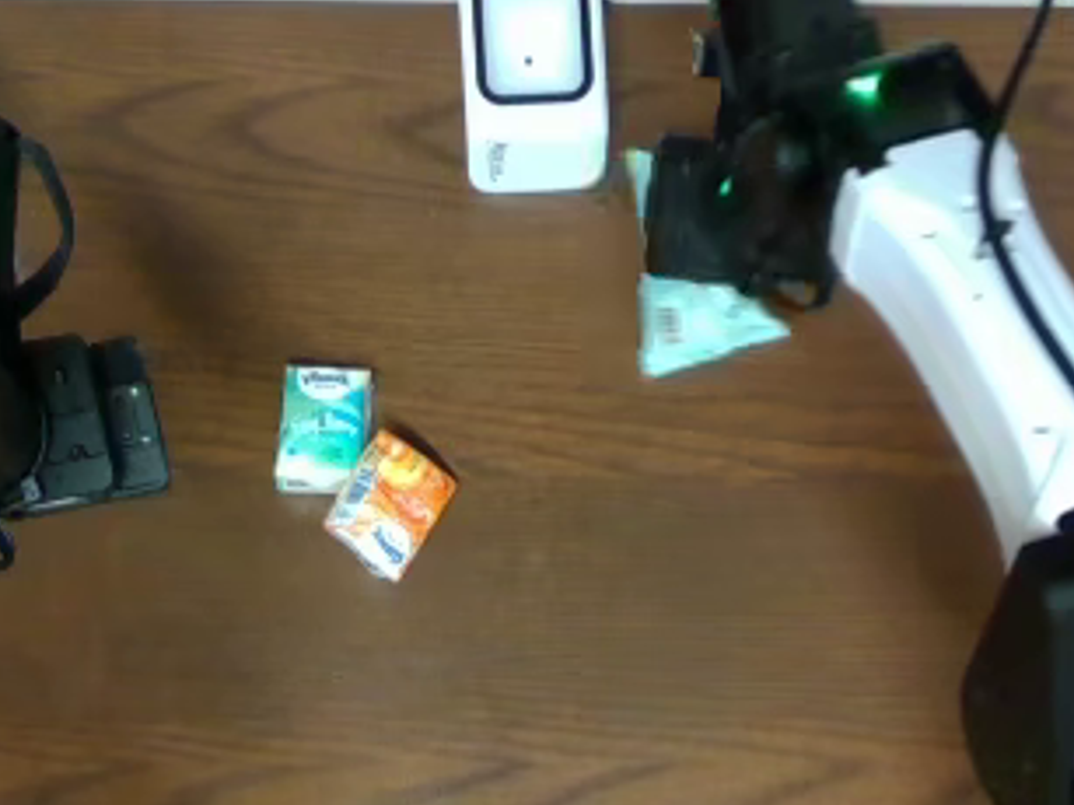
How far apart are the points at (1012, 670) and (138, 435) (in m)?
0.354
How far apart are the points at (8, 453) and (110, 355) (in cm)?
9.7
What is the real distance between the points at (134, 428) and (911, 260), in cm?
31.5
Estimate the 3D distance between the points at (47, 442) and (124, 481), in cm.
3.8
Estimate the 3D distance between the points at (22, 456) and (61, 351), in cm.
5.7
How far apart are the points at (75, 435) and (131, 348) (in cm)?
5.2
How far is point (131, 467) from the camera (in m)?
0.660
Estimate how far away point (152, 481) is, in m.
0.661
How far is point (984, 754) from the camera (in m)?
0.586
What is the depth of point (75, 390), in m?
0.641
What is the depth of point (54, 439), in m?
0.639
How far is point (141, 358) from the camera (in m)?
0.669
